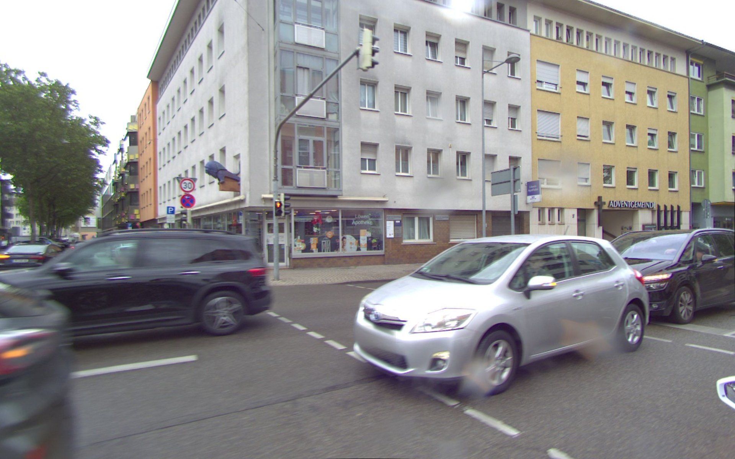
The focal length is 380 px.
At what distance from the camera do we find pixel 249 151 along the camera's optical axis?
52.2 feet

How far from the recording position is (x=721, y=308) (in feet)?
26.3

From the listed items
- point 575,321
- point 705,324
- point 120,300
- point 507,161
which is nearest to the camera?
point 575,321

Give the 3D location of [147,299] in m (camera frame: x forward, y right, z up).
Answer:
(5.51, -3.26, -0.94)

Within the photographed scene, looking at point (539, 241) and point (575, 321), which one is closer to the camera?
point (575, 321)

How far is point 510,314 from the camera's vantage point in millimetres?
3877

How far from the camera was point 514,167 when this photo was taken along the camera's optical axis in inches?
716

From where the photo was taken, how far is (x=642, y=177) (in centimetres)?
2881

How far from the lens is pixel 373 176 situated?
18.4 meters

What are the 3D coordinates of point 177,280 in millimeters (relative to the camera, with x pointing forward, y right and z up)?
(6155, -3146, -755)

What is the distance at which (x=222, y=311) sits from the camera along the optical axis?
609 cm

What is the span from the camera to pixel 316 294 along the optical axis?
11930mm

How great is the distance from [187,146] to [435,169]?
15421 millimetres

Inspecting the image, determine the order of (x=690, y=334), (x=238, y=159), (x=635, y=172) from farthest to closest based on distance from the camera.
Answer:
(x=635, y=172), (x=238, y=159), (x=690, y=334)

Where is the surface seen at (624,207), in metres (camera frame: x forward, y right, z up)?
(28.20, 19.00, 1.75)

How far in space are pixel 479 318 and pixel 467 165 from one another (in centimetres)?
1825

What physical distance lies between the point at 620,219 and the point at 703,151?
1066 centimetres

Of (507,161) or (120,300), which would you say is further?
(507,161)

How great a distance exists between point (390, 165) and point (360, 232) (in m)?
3.56

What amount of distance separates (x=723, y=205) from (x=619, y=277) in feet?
127

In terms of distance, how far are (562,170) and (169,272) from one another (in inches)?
963

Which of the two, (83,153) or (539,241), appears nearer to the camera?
(539,241)

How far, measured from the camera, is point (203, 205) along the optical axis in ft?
69.3
